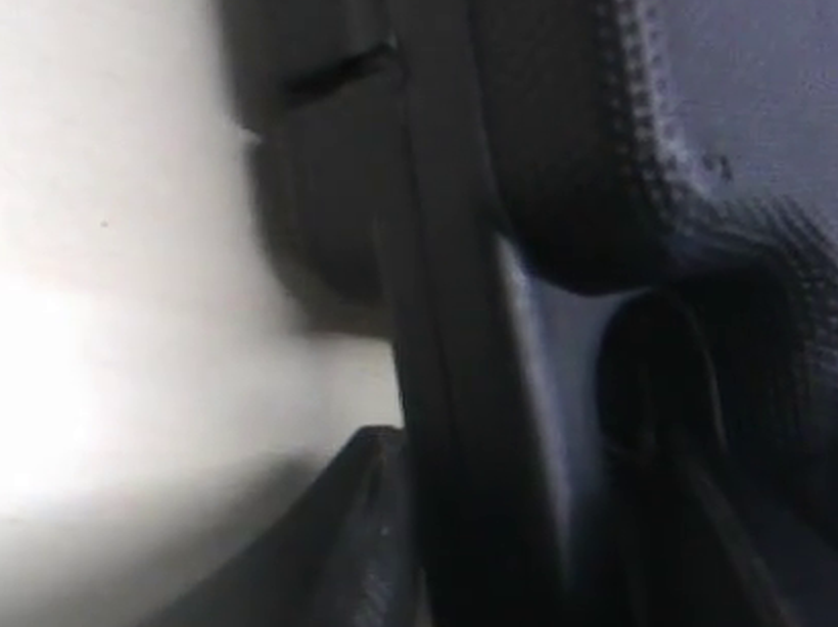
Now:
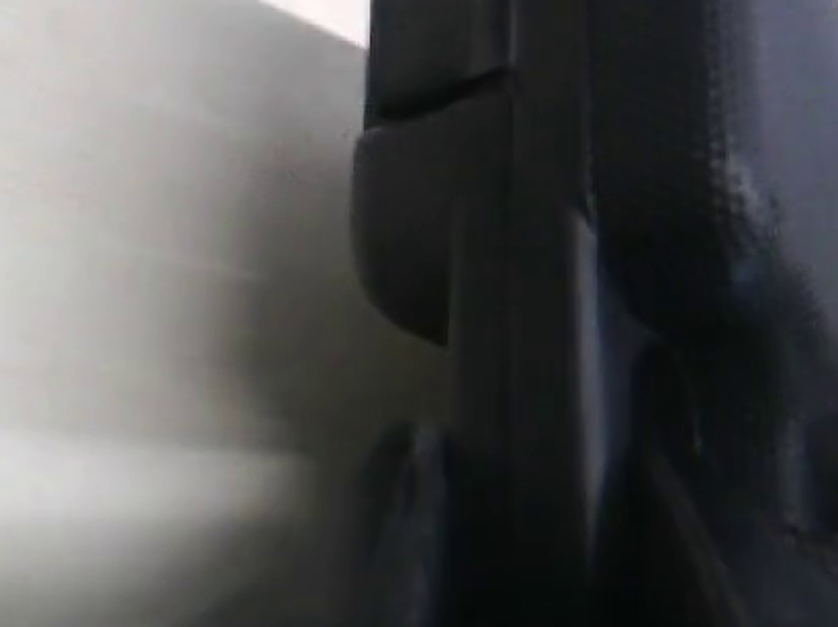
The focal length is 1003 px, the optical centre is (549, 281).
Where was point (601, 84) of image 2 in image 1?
moved
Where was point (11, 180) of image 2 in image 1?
out of view
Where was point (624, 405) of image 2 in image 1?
moved
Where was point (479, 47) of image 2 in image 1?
moved
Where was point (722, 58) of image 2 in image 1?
moved
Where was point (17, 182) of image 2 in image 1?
out of view
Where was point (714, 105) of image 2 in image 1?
moved
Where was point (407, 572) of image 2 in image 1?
on the gripper
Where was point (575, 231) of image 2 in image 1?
moved
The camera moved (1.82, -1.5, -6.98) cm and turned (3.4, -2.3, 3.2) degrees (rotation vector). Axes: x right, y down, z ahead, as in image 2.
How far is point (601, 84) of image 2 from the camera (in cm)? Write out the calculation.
Match in image 1: it moved, so can't triangulate
Estimated depth ~ 10.5 cm
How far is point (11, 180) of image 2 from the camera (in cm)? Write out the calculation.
Match in image 1: out of view, so can't triangulate
Estimated depth ~ 17.1 cm
